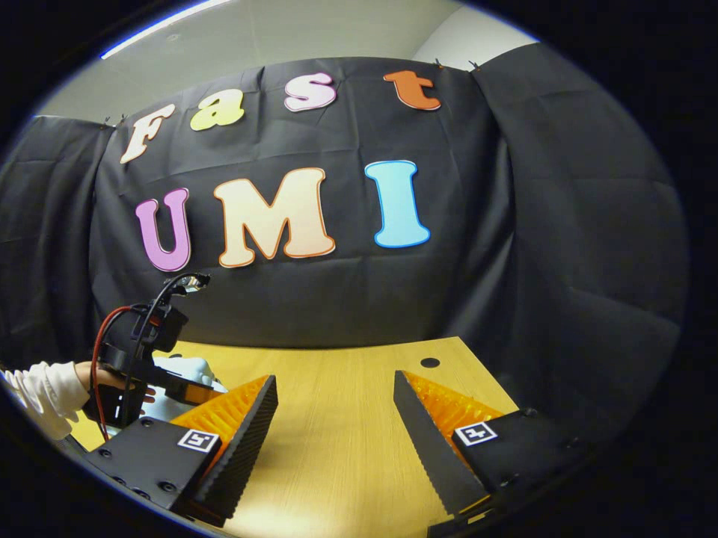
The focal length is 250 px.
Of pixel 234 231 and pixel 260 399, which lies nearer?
pixel 260 399

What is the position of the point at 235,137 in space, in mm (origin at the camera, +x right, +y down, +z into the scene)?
(-451, -582, 690)

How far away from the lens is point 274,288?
701 millimetres

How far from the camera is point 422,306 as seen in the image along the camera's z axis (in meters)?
0.734

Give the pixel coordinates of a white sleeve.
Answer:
(45, 392)

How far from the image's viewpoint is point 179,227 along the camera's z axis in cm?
63.2

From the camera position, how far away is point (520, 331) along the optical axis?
0.715 m

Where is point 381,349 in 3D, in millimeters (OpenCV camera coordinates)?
(75, 291, 723)

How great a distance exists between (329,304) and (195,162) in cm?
78.8

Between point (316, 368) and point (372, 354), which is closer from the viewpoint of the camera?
point (316, 368)

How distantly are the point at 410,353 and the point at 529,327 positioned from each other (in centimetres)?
46.0

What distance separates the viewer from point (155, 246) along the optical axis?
2.084 feet

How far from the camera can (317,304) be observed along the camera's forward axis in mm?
715

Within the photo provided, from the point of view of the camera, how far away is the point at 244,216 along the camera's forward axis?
2.240ft

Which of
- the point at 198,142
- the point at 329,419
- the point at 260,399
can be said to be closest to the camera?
the point at 260,399

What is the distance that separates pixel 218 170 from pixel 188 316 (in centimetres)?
61.6

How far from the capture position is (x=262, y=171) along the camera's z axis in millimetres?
705

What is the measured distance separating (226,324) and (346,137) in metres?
0.854
